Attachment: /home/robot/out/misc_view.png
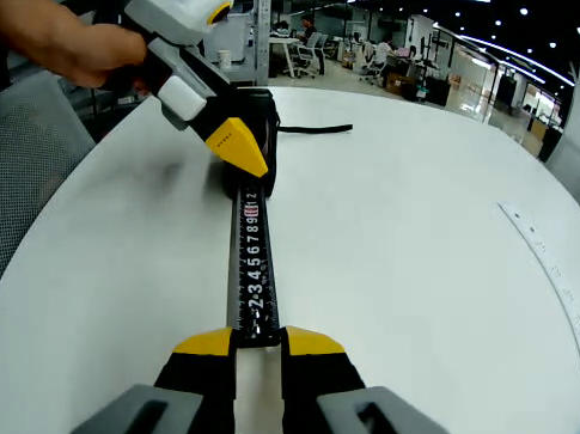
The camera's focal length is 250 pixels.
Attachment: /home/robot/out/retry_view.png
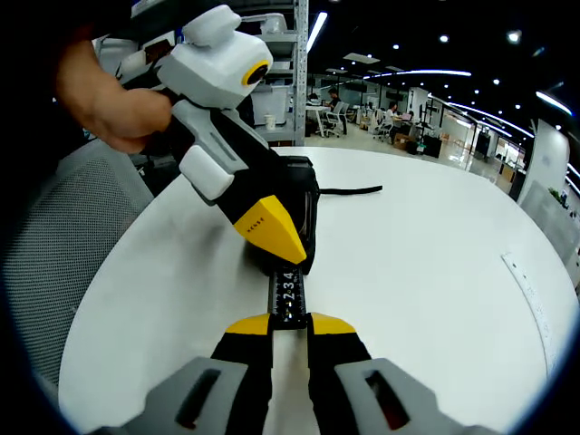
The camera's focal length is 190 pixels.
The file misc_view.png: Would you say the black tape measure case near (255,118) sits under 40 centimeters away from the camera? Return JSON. {"value": true}
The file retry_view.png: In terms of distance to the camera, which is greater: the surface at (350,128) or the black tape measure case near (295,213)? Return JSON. {"value": "surface at (350,128)"}
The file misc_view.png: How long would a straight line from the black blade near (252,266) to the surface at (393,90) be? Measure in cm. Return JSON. {"value_cm": 481.0}
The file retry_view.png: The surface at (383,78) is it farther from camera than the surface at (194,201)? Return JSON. {"value": true}
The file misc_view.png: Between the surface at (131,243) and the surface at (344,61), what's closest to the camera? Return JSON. {"value": "surface at (131,243)"}
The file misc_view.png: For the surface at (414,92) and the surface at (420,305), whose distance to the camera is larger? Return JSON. {"value": "surface at (414,92)"}
